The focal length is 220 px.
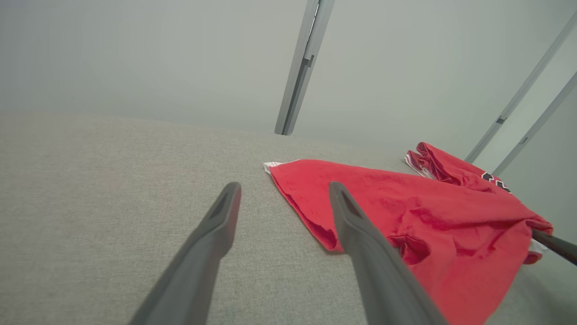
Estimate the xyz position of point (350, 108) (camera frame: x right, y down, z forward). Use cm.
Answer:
(21.5, -23.5, 78.6)

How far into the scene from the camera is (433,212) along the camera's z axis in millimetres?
270

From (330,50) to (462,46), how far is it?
1.642 ft

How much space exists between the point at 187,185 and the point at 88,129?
190 mm

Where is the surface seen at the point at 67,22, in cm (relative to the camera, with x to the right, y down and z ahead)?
(-49.4, -33.7, 45.3)

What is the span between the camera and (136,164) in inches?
10.05

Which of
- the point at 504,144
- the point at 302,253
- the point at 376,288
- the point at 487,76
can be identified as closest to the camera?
the point at 376,288

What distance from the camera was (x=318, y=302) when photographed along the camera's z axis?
182mm

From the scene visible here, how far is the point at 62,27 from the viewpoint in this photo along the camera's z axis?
455 mm

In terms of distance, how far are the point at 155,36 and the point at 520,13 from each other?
119.4cm

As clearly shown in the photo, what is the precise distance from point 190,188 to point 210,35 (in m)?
0.48

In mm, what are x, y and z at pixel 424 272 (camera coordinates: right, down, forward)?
(129, 94, 208)

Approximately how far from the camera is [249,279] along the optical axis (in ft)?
0.59

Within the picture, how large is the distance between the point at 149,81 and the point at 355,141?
714mm

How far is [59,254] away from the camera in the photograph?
0.508 feet

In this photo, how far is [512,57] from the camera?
2.700 ft

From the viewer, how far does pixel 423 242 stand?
0.23m

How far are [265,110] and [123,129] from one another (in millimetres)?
443

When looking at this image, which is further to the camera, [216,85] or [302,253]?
[216,85]

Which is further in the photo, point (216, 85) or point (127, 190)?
point (216, 85)

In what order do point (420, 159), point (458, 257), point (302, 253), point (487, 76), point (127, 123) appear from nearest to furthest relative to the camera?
point (302, 253)
point (458, 257)
point (127, 123)
point (420, 159)
point (487, 76)

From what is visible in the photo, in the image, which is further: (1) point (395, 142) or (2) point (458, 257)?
(1) point (395, 142)

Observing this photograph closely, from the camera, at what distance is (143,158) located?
26.9 cm
